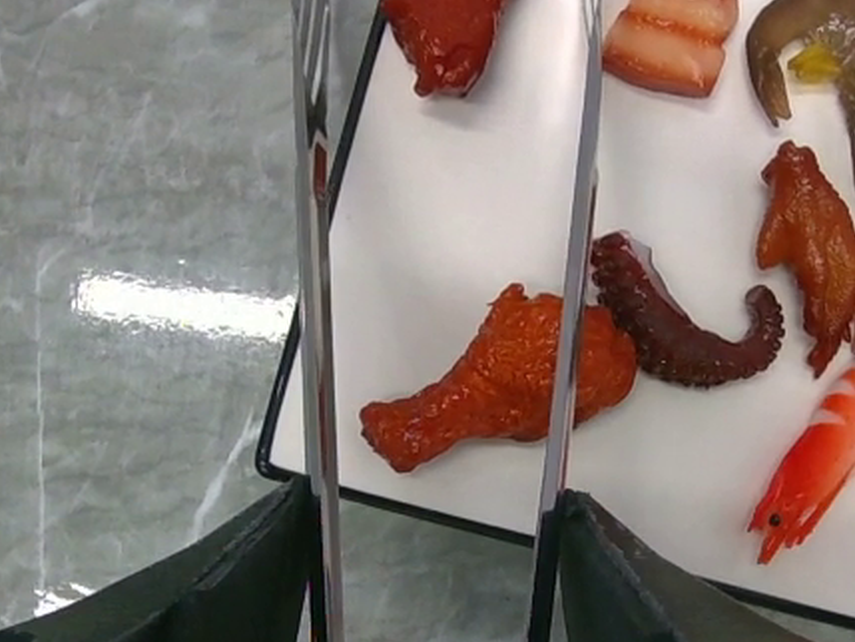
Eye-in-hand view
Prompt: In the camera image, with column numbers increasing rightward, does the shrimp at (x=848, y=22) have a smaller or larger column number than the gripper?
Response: Larger

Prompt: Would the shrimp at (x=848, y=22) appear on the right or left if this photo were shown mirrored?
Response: Left

